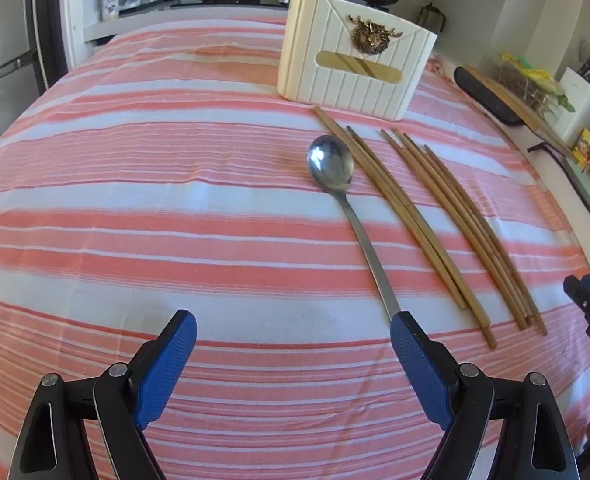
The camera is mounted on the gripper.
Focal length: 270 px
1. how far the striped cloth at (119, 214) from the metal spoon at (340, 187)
156 millimeters.
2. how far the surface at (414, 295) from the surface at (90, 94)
418 millimeters.
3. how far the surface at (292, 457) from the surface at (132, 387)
78 millimeters.
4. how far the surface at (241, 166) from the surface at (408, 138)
190 millimeters.
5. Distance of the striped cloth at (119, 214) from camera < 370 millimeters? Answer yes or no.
Yes.
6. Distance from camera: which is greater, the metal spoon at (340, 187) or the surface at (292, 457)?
The metal spoon at (340, 187).
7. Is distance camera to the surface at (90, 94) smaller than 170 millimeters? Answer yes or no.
No.
